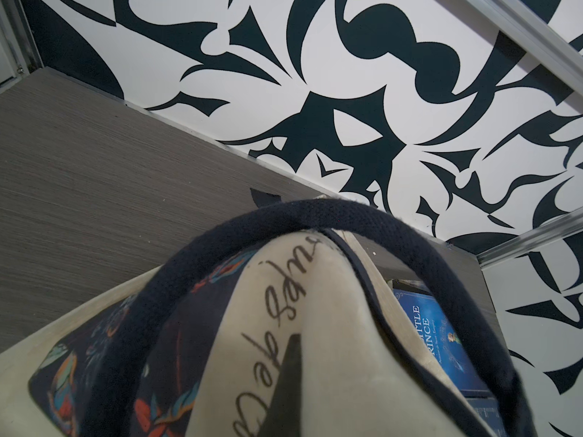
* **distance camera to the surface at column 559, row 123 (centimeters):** 43.0
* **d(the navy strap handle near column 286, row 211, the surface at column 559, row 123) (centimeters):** 63.3
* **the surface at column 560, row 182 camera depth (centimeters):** 52.9
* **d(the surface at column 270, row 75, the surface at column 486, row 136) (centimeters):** 43.8
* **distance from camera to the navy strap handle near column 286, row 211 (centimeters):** 8.6
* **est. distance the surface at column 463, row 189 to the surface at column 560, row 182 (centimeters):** 20.3
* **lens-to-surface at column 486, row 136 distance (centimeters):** 46.9
